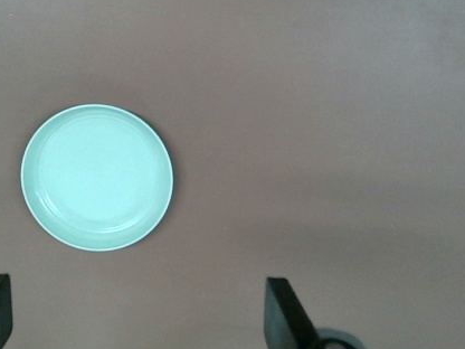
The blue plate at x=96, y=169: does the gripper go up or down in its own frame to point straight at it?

down

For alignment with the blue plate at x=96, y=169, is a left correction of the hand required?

yes

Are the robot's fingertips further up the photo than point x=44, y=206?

no

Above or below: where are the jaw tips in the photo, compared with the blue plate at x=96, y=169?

below

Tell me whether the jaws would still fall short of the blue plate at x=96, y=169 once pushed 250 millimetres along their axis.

yes

